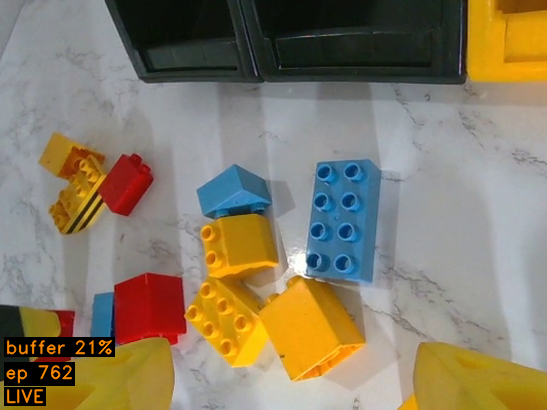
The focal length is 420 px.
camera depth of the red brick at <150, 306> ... 0.26 metres.
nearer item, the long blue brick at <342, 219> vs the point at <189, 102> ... The long blue brick at <342, 219>.
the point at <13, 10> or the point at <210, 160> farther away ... The point at <13, 10>.
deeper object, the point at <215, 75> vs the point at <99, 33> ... The point at <99, 33>.
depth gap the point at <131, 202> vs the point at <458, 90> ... 0.11 metres.
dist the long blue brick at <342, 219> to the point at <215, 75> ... 0.14 metres.
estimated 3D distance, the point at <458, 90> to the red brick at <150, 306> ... 0.22 metres.
